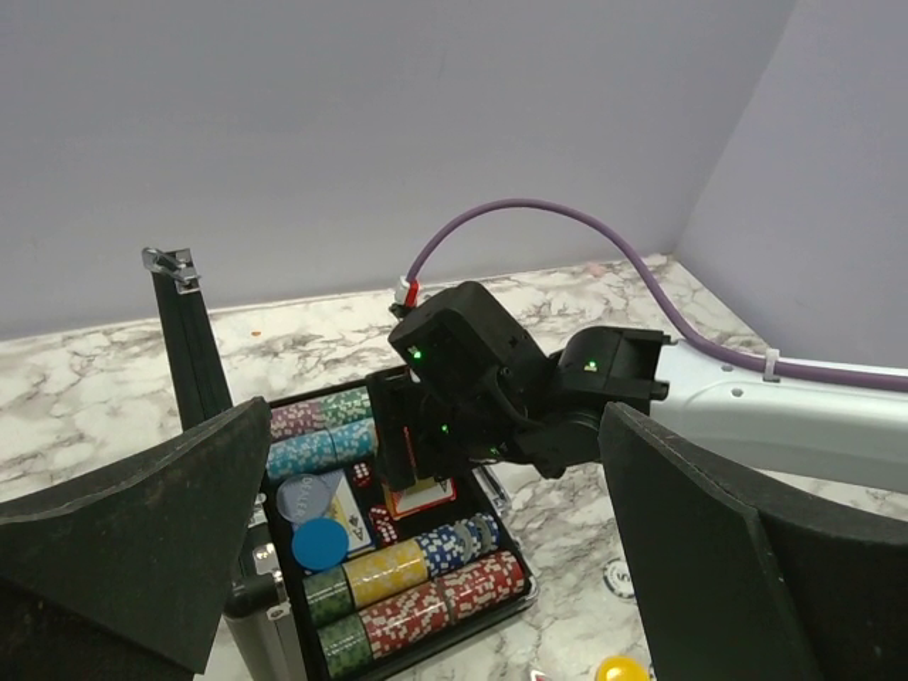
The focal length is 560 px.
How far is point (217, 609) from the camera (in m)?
0.12
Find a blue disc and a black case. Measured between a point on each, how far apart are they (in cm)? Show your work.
Blue disc: pixel (319, 545), depth: about 49.5 cm
Black case: pixel (266, 613), depth: about 26.8 cm
Difference across the image: about 5.6 cm
Depth difference = 49.5 - 26.8 = 22.7 cm
Total distance = sqrt(difference across the image^2 + depth difference^2) = sqrt(5.6^2 + 22.7^2) = 23.4 cm
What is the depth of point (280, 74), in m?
0.57
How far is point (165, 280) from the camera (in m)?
0.40
